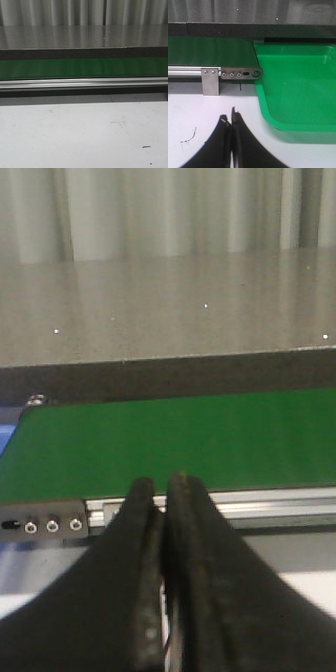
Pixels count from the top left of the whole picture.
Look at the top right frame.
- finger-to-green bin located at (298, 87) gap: 316 millimetres.
